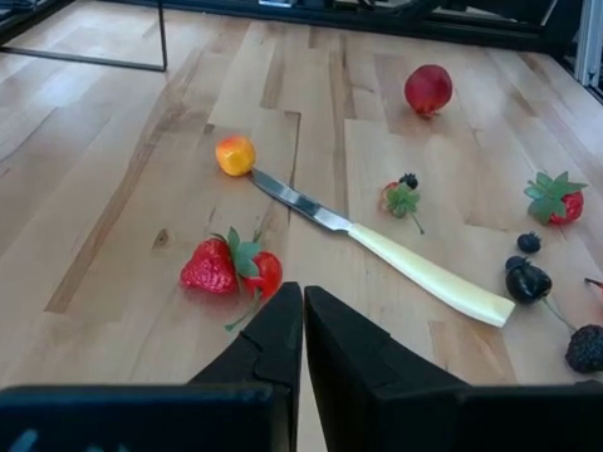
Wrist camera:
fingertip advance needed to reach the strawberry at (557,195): 19.9 cm.
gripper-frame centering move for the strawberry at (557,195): 20.9 cm right, then 2.4 cm down.
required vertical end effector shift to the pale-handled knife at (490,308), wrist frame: 6.7 cm down.
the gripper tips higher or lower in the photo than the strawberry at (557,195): Lower.
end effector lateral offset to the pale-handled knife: 12.0 cm right.
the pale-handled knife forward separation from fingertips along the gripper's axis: 10.9 cm.
